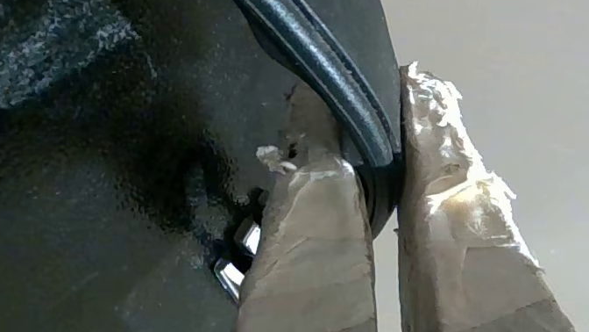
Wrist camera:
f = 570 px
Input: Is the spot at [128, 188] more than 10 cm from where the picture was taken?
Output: yes
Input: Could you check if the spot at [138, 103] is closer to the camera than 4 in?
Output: no
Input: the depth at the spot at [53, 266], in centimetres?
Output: 11.4 cm
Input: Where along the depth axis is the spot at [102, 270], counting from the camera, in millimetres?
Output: 126 mm
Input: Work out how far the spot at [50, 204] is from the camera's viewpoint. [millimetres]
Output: 110 mm
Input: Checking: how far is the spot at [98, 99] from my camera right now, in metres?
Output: 0.112 m
